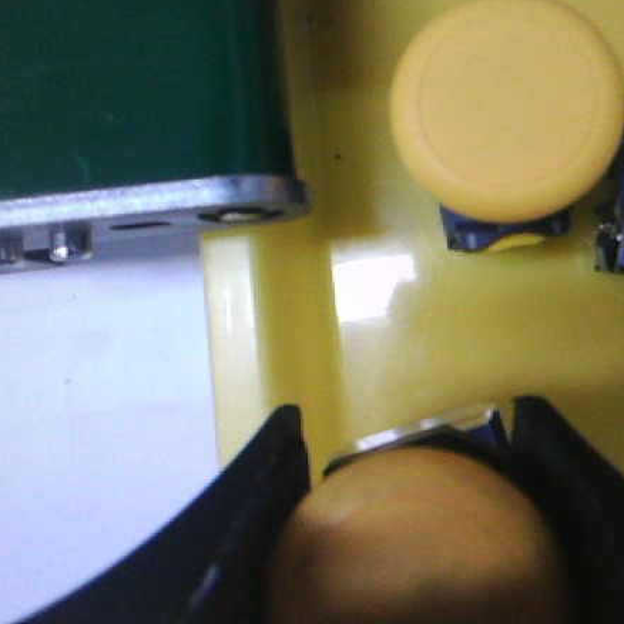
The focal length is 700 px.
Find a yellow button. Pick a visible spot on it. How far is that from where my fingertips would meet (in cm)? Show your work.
Where the fingertips would meet: pixel (418, 456), depth ≈ 11.7 cm
Yellow button: pixel (509, 104), depth ≈ 10.9 cm
Forward = object depth − fingertip depth = 10.9 − 11.7 = -0.8 cm
Right of the fingertips ≈ 1.4 cm
Down from the fingertips ≈ -5.7 cm
Straight-line distance = √(forward² + right² + down²) = √((-0.8)² + 1.4² + (-5.7)²) = 5.9 cm
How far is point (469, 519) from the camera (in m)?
0.087
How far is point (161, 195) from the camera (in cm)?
12.3
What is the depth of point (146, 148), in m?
0.123
